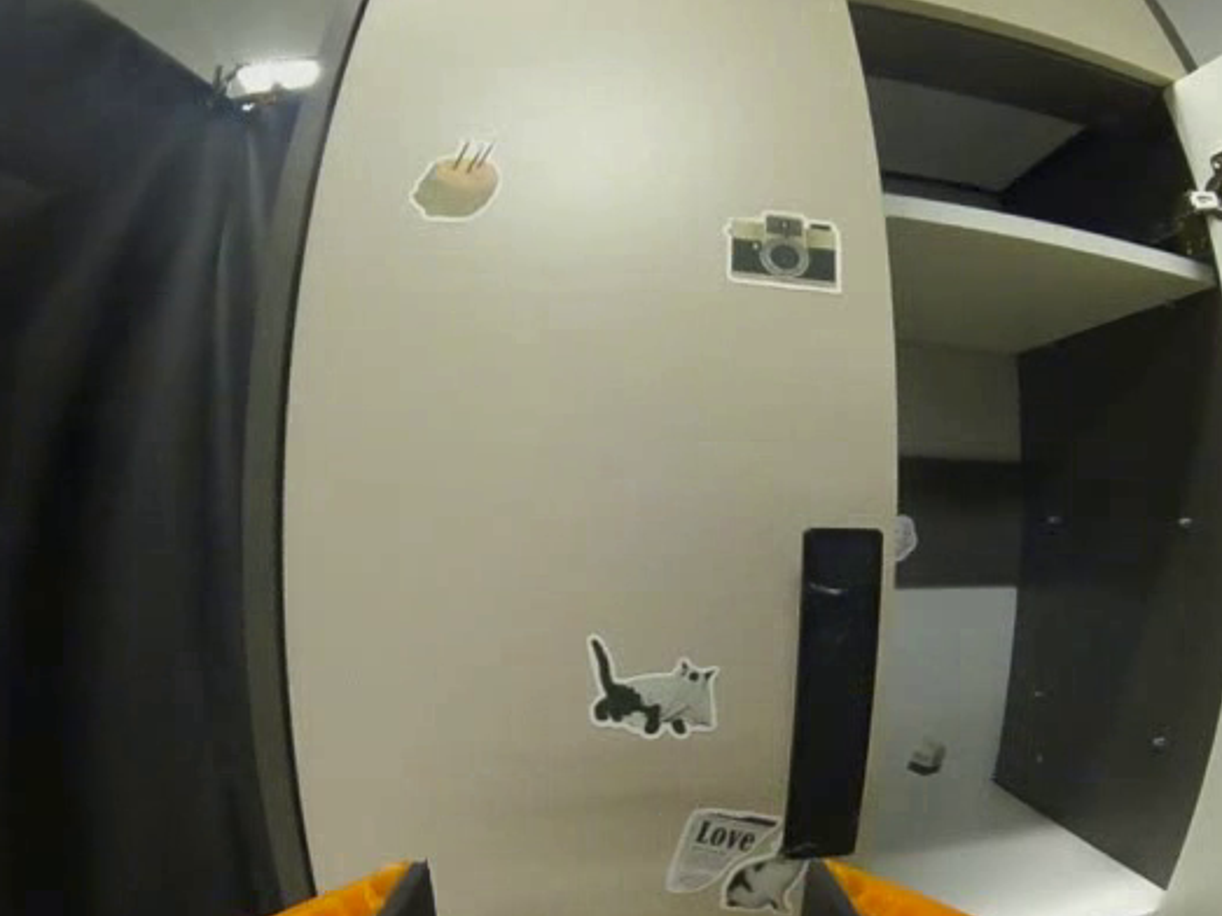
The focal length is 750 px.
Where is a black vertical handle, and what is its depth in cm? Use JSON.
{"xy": [837, 550], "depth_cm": 25.5}
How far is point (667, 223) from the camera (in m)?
0.284
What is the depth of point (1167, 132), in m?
0.317
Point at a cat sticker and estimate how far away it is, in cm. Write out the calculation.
Position in the image: (660, 702)
Endpoints: (594, 681), (712, 709)
Apparent size = √((712 − 594)² + (709 − 681)²) = 121 px
Real size ≈ 4.9 cm
Distance from the camera = focal length × real size ÷ apparent size = 750 × 4.9 ÷ 121 = 30.4 cm
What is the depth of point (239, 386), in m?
0.868
